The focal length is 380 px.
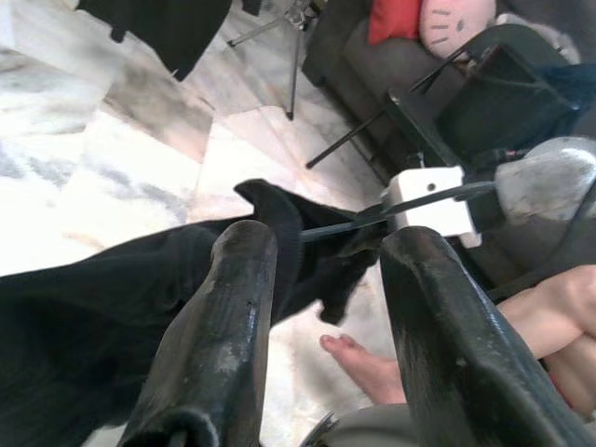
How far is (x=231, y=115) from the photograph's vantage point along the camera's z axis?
4.223 ft

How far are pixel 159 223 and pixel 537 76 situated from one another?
38.60 inches

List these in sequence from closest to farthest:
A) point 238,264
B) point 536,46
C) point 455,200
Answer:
1. point 238,264
2. point 455,200
3. point 536,46

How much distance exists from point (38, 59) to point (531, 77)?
1244 mm

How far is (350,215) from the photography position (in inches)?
10.56

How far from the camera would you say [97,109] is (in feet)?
3.25

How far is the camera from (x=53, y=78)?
38.26 inches

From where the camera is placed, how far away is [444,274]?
0.237 ft

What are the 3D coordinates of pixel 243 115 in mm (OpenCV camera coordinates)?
(-202, -377, 1328)

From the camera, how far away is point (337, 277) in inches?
12.10

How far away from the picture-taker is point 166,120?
3.613 feet

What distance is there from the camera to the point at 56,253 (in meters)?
0.74

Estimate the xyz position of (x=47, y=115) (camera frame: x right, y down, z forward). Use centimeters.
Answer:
(-60.8, -25.8, 90.5)

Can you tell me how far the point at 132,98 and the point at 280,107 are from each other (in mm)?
583

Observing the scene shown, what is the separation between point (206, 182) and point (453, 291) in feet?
3.39

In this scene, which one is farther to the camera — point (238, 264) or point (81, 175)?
point (81, 175)

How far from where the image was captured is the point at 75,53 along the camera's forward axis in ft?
3.48

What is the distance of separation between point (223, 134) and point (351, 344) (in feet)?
2.50

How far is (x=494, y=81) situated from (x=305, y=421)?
0.93 meters

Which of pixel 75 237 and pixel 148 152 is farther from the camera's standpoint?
pixel 148 152

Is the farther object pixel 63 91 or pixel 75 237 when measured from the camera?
pixel 63 91

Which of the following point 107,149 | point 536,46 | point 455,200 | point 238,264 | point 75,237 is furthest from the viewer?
point 536,46

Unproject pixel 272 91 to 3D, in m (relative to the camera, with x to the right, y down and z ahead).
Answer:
(-0.117, -0.528, 1.529)
